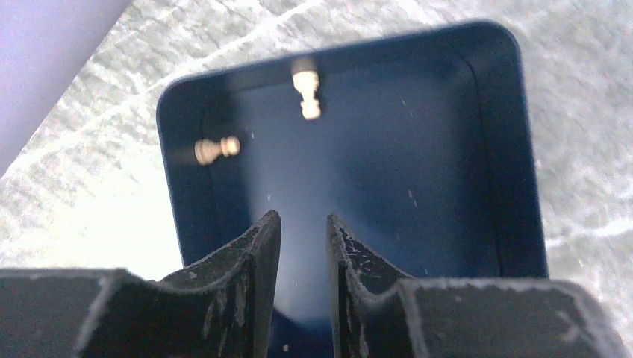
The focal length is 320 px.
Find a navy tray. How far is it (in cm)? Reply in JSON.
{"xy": [410, 160], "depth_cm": 21.2}
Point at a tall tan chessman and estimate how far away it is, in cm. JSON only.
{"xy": [207, 149], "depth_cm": 21.0}
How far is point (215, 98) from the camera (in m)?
0.22
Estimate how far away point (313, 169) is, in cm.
21.8
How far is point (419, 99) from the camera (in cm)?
20.9
